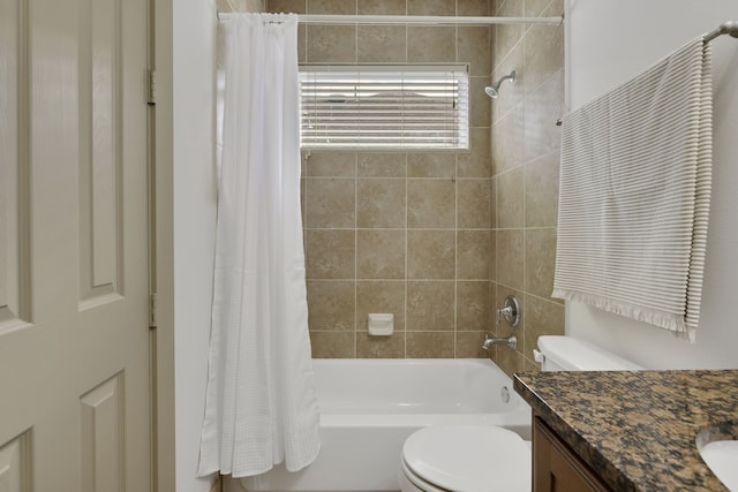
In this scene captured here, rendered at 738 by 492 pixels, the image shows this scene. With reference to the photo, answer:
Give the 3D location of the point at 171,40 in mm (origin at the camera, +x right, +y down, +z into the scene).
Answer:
(-554, -575, 1094)

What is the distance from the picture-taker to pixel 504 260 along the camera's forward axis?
2168mm

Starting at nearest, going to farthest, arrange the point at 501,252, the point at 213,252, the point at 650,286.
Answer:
1. the point at 650,286
2. the point at 213,252
3. the point at 501,252

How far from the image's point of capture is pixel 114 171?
91 cm

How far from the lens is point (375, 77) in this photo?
7.91 ft

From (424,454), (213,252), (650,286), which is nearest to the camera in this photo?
(650,286)

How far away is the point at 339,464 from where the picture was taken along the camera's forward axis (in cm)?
156

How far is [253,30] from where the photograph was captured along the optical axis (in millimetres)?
1492

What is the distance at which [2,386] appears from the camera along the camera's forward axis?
60 cm

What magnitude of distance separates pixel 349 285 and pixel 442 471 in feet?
4.48

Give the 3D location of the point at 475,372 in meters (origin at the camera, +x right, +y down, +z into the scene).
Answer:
(0.64, 0.76, 2.33)

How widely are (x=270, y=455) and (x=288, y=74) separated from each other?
1448 millimetres

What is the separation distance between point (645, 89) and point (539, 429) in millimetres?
917

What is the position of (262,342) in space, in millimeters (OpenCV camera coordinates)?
(-396, 360, 1451)

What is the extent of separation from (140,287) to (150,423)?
0.39m

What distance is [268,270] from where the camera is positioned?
147cm

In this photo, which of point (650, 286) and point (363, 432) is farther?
point (363, 432)

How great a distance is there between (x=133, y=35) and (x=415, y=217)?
1.72 meters

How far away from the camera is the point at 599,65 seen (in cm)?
133

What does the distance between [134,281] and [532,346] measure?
5.32 ft

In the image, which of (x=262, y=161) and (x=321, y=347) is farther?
(x=321, y=347)

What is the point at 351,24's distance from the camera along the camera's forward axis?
2.37 m

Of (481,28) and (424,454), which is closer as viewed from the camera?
(424,454)
